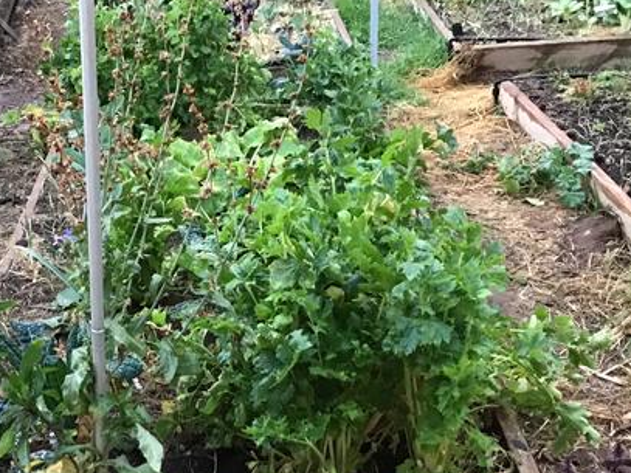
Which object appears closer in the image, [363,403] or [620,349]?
[363,403]

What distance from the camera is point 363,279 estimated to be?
2565mm

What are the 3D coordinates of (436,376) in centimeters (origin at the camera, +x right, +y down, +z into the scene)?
(30, 34, 252)

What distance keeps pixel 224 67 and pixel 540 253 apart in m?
1.73

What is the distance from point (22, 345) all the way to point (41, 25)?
5.75 meters

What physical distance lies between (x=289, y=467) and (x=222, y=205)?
39.0 inches

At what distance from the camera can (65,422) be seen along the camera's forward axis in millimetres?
2330

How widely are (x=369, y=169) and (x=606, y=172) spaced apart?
1.77 m

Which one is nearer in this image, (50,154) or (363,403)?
(363,403)

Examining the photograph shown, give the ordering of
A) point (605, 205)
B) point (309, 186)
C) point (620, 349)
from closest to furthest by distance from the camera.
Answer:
point (309, 186) → point (620, 349) → point (605, 205)

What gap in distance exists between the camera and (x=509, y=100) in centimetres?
581

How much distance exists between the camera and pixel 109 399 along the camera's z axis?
2.17 metres

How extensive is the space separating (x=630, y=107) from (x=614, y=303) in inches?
79.0

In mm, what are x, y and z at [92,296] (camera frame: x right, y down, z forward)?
(-469, 127, 2124)

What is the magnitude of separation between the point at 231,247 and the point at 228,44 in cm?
242

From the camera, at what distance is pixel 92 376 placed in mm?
2204

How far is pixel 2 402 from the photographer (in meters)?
2.44

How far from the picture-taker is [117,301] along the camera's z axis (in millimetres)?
2465

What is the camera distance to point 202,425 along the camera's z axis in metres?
2.86

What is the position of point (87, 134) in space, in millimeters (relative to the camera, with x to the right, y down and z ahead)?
(-456, -205, 2042)

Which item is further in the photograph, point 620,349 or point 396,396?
point 620,349

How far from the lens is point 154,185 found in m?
2.82

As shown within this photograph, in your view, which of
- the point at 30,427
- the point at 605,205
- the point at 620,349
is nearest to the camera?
the point at 30,427
